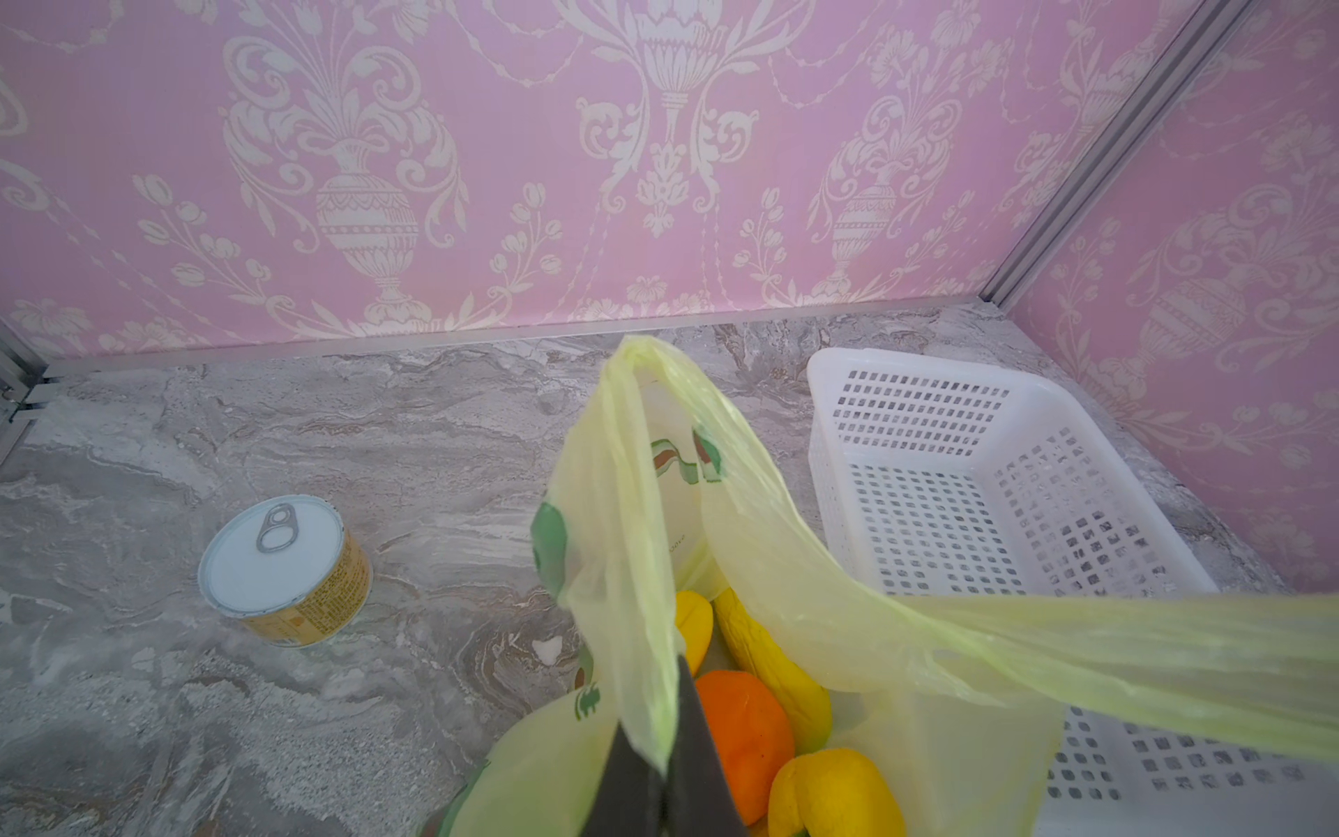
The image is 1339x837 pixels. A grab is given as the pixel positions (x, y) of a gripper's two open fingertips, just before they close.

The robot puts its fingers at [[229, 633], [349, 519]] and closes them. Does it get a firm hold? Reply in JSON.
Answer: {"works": true}

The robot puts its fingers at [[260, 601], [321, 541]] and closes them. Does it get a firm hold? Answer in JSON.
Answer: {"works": false, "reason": "too_narrow"}

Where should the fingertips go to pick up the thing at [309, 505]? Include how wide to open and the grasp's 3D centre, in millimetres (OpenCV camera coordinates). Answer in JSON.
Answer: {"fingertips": [[221, 632], [359, 522]], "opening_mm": 90, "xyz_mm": [-247, 102, 316]}

